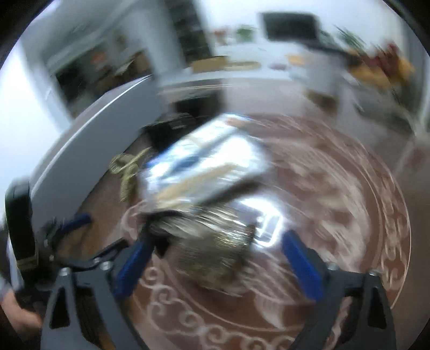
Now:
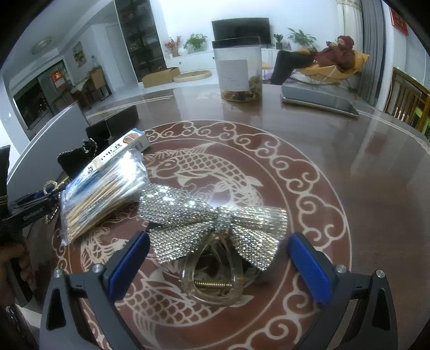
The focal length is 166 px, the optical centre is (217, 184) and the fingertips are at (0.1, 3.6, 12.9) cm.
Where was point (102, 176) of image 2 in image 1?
[209, 156]
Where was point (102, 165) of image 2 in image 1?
[206, 144]
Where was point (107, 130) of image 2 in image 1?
[196, 109]
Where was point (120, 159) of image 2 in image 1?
[229, 141]
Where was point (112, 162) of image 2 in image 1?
[219, 142]
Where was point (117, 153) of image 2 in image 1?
[224, 134]
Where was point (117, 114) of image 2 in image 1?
[205, 95]
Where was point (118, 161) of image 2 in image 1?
[228, 142]
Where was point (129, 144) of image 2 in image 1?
[237, 128]
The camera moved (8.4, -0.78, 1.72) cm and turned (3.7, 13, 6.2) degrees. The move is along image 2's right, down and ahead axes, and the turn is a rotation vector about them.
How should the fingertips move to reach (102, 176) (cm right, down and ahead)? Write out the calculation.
Match in image 1: (209, 156)
Lens distortion: too large to triangulate
Depth by eye ~ 15.7 cm
Right of the camera ~ -13.2 cm
Down from the camera ~ -0.9 cm
Offset = (right, down, depth) - fingertips = (-13.2, -0.9, 15.7) - (0.1, 3.6, 12.9) = (-13.3, -4.5, 2.8) cm
If I closed now, would that point be between the fingertips? no
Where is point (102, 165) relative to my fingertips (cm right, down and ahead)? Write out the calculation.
Match in image 1: (206, 144)
Lens distortion: too large to triangulate
Depth by eye ~ 17.2 cm
Right of the camera ~ -14.4 cm
Down from the camera ~ -2.4 cm
Offset = (right, down, depth) - fingertips = (-14.4, -2.4, 17.2) - (0.1, 3.6, 12.9) = (-14.5, -6.0, 4.3) cm
If I closed now, would that point be between the fingertips? no
